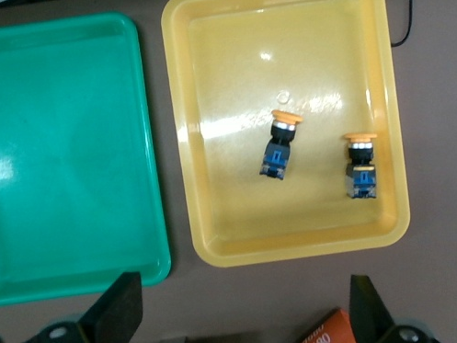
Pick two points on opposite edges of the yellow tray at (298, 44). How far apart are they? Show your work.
True size ≈ 26.4 cm
Edges: (176, 132), (396, 103)
Apparent size = √((396 - 176)² + (132 - 103)²) = 222 px
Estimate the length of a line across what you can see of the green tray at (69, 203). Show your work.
True size ≈ 33.2 cm
Edges: (39, 23), (75, 293)
Apparent size = √((75 - 39)² + (293 - 23)²) = 272 px
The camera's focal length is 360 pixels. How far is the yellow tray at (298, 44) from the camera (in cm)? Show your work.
Depth = focal length · true size / apparent size = 360 · 26.4 / 222 = 42.8 cm
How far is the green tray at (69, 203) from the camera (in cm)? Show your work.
Depth = focal length · true size / apparent size = 360 · 33.2 / 272 = 43.9 cm
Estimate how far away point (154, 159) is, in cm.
43.6
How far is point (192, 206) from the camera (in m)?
0.43
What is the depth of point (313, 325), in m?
0.46
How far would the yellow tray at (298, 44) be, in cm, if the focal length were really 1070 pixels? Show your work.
Depth = focal length · true size / apparent size = 1070 · 26.4 / 222 = 127.2 cm
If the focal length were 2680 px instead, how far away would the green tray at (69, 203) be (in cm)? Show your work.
Depth = focal length · true size / apparent size = 2680 · 33.2 / 272 = 327.1 cm
